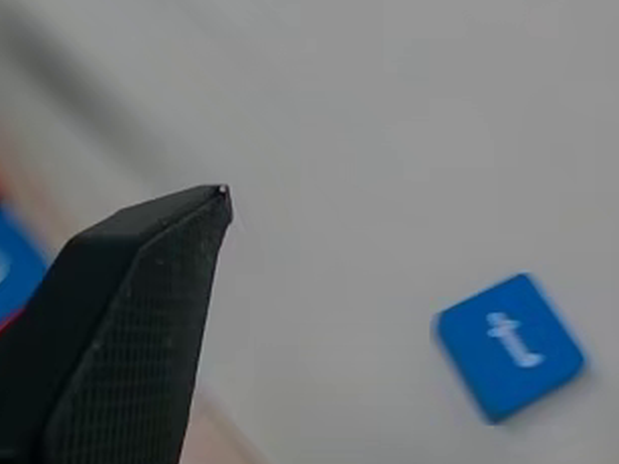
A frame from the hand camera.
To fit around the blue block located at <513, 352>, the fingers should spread 3cm.
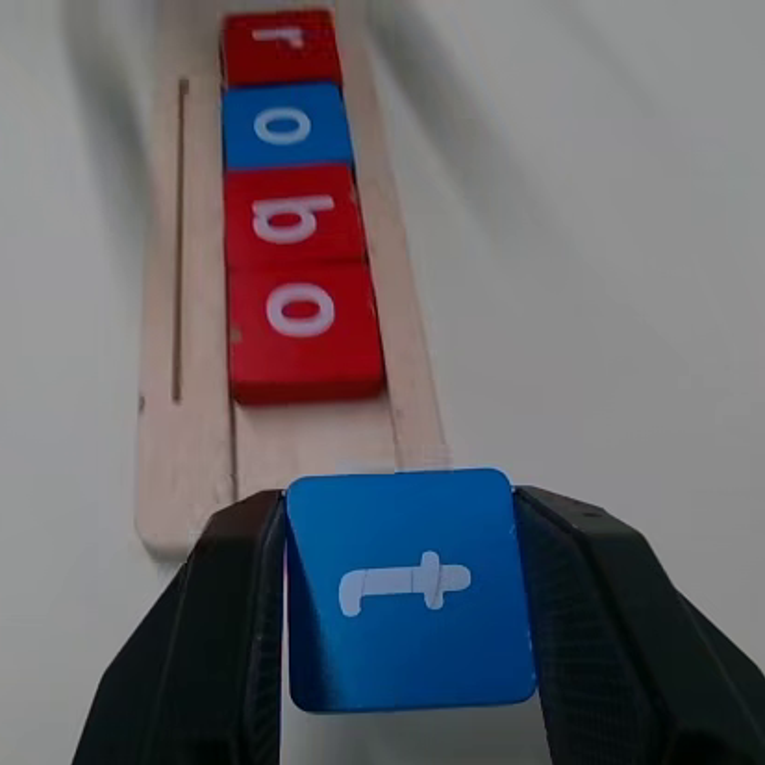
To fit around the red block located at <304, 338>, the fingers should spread 3cm.
